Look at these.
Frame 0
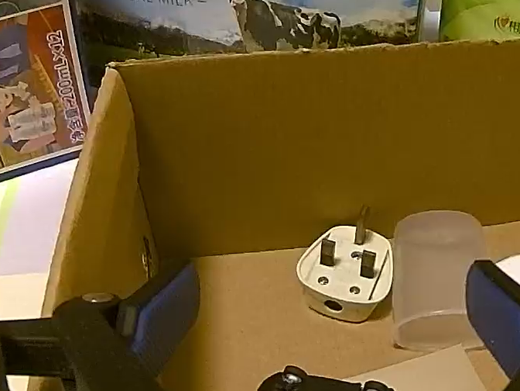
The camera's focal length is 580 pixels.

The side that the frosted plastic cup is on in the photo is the right.
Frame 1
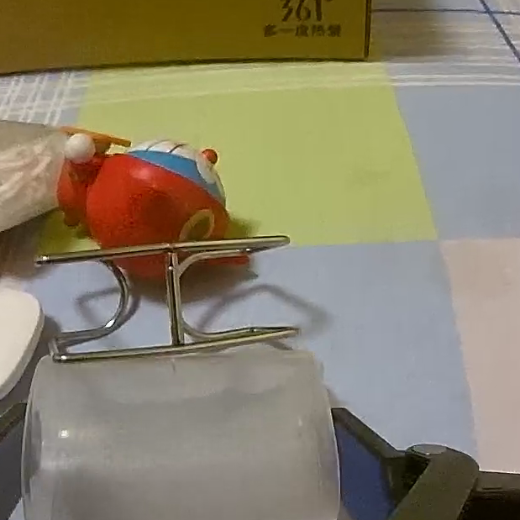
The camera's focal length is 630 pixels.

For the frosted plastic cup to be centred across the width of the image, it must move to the right.
